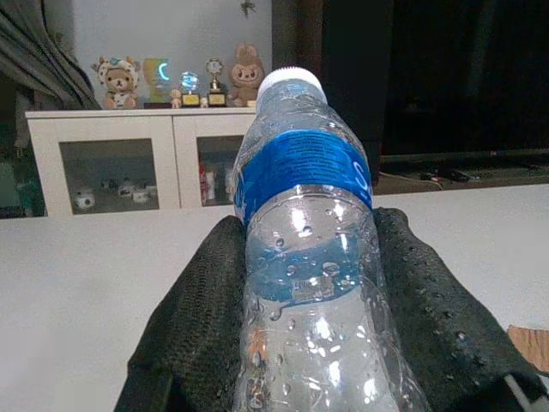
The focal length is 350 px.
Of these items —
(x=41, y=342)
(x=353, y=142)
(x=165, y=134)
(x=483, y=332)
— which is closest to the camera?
(x=483, y=332)

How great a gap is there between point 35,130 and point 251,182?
105.3 centimetres

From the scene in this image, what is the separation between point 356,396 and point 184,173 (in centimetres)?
103.8

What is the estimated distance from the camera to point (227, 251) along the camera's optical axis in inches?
3.10

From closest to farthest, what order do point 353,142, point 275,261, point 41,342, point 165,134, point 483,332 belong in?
1. point 483,332
2. point 275,261
3. point 353,142
4. point 41,342
5. point 165,134

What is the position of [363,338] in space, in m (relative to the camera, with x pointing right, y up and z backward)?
(0.016, -0.025, -0.066)

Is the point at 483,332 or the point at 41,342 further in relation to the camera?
the point at 41,342

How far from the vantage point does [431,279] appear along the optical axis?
6.6cm

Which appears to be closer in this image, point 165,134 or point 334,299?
point 334,299

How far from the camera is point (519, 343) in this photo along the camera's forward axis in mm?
277

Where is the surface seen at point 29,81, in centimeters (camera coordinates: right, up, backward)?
(-79.6, 39.4, -113.9)

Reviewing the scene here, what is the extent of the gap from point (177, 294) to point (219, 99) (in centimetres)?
127.3

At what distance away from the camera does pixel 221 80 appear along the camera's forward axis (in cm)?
130.8

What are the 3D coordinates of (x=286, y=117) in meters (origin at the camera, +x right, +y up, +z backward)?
(0.003, 0.027, -0.110)

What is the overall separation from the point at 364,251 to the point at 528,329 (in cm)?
32.5

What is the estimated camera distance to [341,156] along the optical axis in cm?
9.2

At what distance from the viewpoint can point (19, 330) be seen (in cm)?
31.9

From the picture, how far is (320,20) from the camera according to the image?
3.510 ft

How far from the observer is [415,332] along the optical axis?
6.4 cm

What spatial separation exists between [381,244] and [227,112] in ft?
3.28

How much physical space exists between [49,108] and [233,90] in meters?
0.64

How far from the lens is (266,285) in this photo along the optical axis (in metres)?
0.08

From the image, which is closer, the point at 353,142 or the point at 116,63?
the point at 353,142
